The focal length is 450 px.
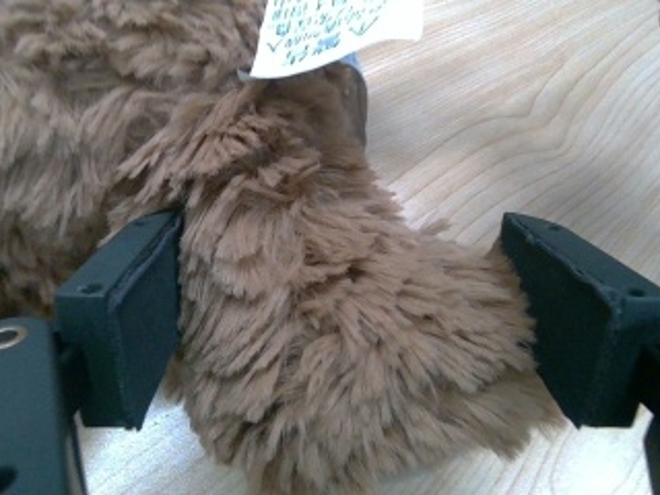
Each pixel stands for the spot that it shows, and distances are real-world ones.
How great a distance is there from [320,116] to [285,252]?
34mm

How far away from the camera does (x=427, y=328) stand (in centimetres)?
8.5

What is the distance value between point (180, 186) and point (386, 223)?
44mm

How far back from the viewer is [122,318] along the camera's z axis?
69 mm

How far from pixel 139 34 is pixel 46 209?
4.0cm

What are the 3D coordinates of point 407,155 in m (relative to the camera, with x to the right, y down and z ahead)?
(0.038, -0.046, 0.225)

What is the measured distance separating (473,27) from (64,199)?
275 millimetres

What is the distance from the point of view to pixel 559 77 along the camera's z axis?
0.273 metres

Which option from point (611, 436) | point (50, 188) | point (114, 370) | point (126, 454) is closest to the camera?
point (114, 370)

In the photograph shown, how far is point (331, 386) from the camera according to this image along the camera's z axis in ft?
0.267

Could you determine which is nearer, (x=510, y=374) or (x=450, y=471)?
(x=510, y=374)

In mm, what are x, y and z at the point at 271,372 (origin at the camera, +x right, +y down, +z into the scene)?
(-11, 23, 83)

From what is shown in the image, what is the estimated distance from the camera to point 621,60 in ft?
0.954

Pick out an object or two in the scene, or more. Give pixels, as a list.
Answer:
- paper label (337, 31)

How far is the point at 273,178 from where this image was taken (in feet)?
0.302

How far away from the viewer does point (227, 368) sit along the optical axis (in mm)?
85

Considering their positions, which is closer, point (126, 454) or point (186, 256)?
point (186, 256)

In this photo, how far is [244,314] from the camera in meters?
0.087
